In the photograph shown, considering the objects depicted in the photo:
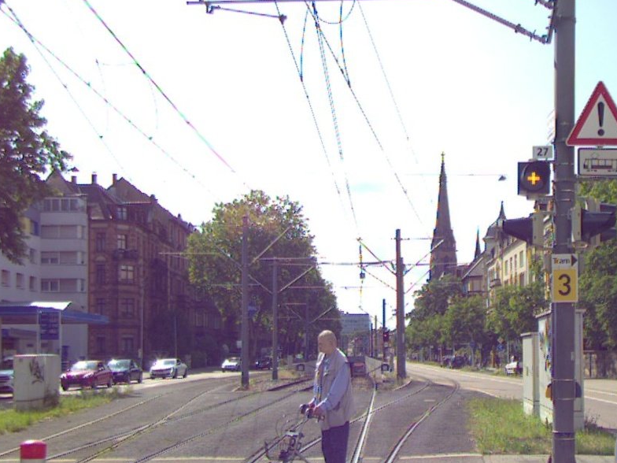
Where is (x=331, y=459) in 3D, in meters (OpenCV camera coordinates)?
(0.25, 2.42, 8.36)

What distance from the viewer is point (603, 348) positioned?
155 feet

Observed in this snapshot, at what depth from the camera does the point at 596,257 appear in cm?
4780

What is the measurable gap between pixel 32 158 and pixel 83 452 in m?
29.6

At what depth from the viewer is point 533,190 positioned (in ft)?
30.6

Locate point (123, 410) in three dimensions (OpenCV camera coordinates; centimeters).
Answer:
(-433, 404, 1810)

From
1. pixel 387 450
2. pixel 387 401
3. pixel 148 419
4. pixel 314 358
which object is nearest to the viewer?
pixel 314 358

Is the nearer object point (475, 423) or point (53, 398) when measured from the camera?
point (475, 423)

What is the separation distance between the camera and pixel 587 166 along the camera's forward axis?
9078mm

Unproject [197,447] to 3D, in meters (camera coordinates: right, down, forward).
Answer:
(-1.63, 3.06, 11.26)

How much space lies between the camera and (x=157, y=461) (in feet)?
32.4

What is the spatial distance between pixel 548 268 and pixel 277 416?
866 centimetres

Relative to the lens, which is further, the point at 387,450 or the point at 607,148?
the point at 387,450

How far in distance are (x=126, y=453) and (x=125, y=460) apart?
0.68 m

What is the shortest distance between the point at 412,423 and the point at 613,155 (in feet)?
22.5

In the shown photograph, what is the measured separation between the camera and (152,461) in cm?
996

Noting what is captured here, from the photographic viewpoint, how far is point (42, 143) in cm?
3735

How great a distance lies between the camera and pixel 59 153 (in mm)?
37395

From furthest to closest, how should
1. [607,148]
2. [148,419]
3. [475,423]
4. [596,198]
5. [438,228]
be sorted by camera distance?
[596,198]
[438,228]
[148,419]
[475,423]
[607,148]

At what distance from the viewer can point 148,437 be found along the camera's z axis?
41.4 ft

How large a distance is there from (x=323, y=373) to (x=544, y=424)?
6154 mm

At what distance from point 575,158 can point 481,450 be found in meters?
3.95

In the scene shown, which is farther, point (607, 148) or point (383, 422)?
point (383, 422)
